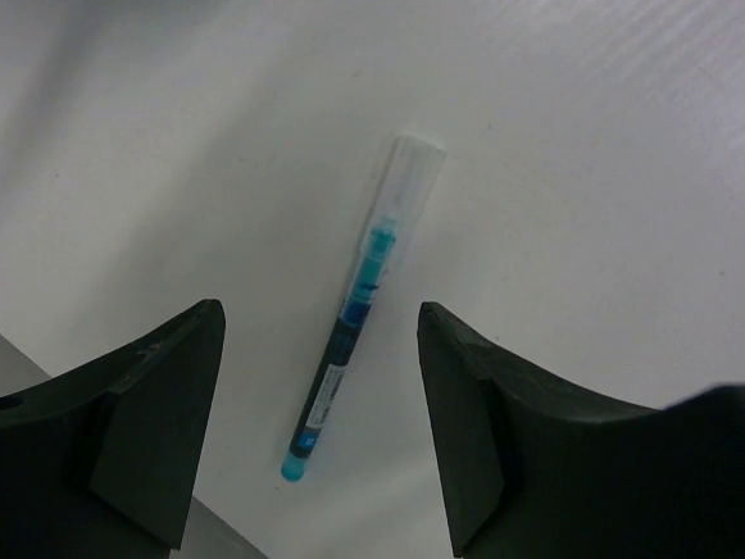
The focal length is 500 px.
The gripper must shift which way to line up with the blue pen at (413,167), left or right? Right.
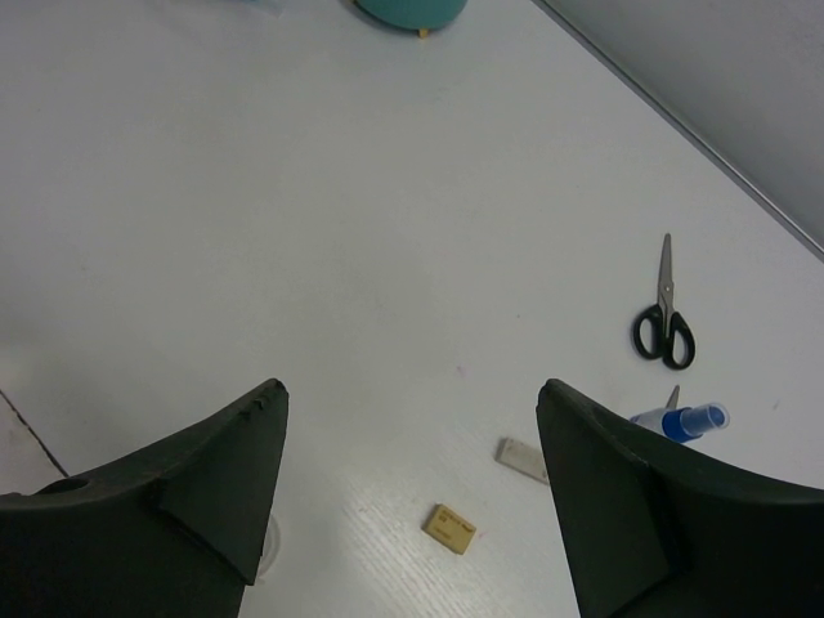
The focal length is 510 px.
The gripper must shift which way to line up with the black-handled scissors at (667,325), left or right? Right.
